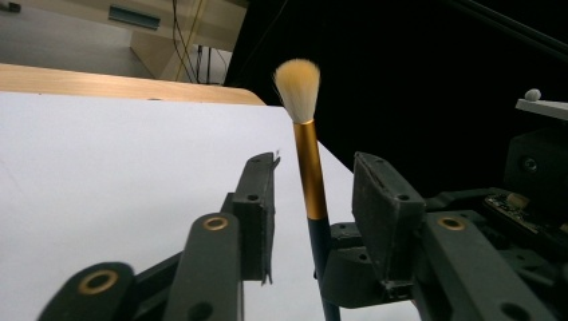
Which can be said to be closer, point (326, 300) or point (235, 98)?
point (326, 300)

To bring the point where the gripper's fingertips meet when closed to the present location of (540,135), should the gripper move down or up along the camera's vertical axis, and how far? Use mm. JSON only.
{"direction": "up", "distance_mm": 19}

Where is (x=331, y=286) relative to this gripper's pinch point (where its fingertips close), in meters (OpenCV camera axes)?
(0.008, 0.040, -0.004)

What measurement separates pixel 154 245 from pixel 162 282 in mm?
191

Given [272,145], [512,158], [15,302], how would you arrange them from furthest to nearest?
[272,145] → [15,302] → [512,158]

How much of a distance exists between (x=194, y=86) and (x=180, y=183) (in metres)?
0.293

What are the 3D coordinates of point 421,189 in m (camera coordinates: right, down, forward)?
(0.480, 0.100, 1.019)

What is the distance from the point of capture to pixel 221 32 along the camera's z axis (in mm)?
1586

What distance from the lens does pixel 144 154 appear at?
1.028 ft

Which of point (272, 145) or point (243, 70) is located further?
point (243, 70)

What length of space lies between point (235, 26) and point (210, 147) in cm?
143.7

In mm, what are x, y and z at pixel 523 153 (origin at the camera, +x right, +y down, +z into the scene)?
(111, -4, 134)

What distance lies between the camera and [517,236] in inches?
5.24

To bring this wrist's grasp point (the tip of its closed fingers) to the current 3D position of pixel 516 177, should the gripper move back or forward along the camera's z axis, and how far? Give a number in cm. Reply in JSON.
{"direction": "forward", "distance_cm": 2.9}

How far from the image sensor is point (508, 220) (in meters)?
0.138

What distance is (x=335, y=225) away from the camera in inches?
4.95

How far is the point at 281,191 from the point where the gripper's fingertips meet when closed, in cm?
26.2

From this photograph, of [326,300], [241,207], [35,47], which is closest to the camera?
[241,207]

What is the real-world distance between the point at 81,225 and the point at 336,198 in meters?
0.305

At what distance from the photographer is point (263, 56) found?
1413 millimetres

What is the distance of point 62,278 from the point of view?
18.8 centimetres

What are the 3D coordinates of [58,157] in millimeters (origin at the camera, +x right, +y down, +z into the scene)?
(-204, -3, 261)

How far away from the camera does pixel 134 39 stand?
6.030 ft

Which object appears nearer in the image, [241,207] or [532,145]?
[241,207]

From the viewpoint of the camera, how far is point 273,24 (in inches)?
52.17

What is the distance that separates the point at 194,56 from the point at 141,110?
55.47 inches

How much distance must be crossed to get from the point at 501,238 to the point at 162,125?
1.174ft
